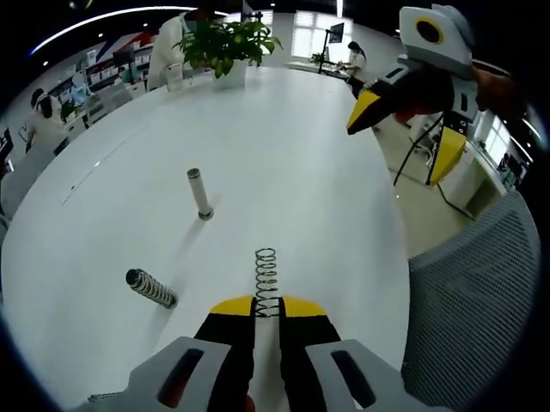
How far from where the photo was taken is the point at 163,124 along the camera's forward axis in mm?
356

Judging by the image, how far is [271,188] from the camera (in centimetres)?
21.9

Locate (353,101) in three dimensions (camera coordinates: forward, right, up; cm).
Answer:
(60.6, 35.3, 47.9)

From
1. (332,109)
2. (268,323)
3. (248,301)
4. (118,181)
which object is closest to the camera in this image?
(248,301)

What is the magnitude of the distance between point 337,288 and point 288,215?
0.298 feet

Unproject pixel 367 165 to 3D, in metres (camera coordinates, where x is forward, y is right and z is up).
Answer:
(0.275, 0.168, 0.085)

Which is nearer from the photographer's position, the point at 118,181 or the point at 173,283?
the point at 173,283

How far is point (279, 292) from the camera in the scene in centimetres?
14.2

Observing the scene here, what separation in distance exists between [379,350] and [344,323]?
0.161ft

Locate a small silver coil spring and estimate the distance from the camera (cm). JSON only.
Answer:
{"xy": [267, 278], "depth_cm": 15.0}

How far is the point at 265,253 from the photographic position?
165 mm

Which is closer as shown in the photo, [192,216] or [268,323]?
[268,323]

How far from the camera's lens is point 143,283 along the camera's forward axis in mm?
87

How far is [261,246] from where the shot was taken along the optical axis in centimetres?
16.9

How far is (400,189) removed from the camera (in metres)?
1.55

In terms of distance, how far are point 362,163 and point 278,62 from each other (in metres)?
5.38

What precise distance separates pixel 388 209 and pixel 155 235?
0.946 ft

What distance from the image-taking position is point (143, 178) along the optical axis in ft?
0.73
